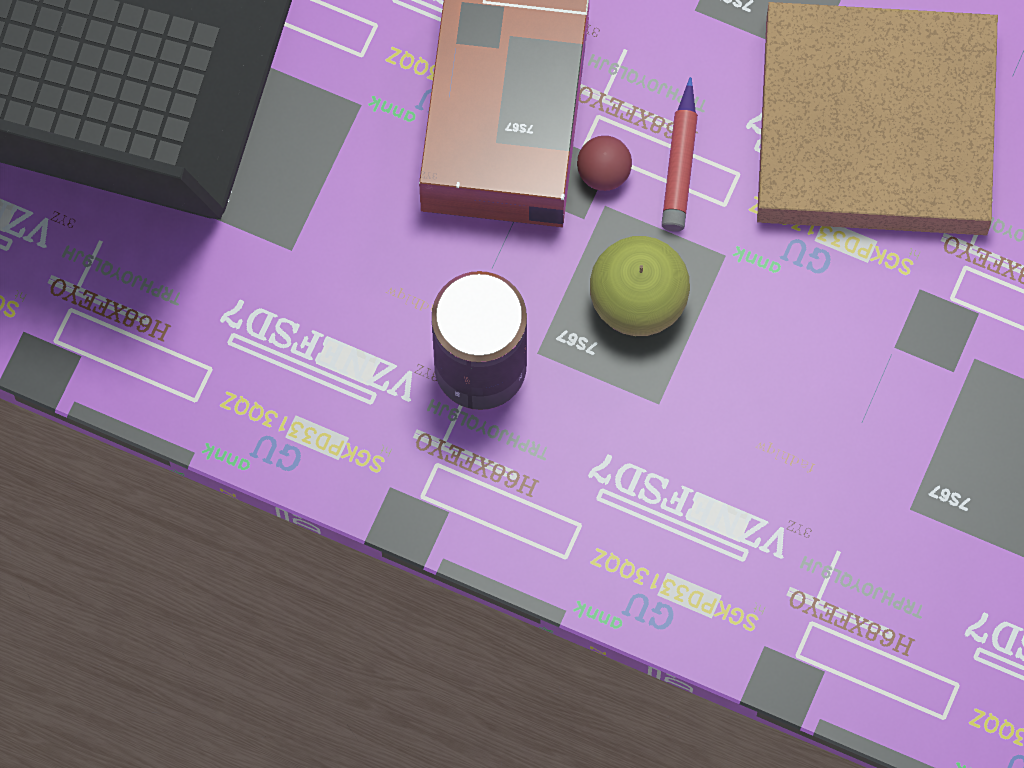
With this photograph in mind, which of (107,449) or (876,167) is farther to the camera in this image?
(107,449)

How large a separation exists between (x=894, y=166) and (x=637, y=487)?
0.297 m

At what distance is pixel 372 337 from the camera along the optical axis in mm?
3217

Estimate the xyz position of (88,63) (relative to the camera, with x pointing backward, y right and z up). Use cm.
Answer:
(-326.6, -30.8, 23.3)

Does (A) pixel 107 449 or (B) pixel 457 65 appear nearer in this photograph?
(B) pixel 457 65

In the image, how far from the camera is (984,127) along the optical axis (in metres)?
3.229

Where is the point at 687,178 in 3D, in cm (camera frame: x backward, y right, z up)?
(-323.8, 12.7, 14.8)

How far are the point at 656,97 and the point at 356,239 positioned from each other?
0.244 meters

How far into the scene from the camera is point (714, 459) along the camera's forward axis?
3190 mm

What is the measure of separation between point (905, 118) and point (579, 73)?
9.37 inches

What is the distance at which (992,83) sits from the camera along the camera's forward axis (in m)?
3.239

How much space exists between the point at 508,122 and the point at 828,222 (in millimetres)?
243

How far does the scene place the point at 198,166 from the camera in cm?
324.3

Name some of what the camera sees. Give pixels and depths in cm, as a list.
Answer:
- marker (680,162): 323.8 cm
- ball (604,163): 321.5 cm

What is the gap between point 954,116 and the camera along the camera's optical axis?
3.231 meters

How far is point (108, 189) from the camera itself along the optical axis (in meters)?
3.241

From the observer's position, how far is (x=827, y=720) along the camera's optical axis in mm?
3134
